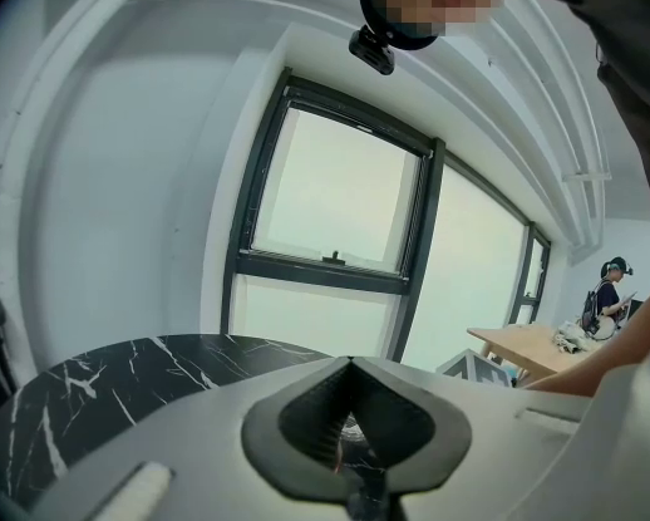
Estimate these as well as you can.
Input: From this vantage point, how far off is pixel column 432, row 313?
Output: Approximately 1.122 metres.
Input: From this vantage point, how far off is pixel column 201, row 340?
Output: Approximately 0.449 metres.
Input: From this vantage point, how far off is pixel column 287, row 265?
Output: Approximately 0.823 metres.
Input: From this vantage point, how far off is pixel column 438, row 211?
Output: Approximately 1.031 metres.
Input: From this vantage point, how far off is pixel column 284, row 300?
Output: Approximately 0.894 metres.
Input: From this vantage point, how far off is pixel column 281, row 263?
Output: Approximately 0.819 metres.
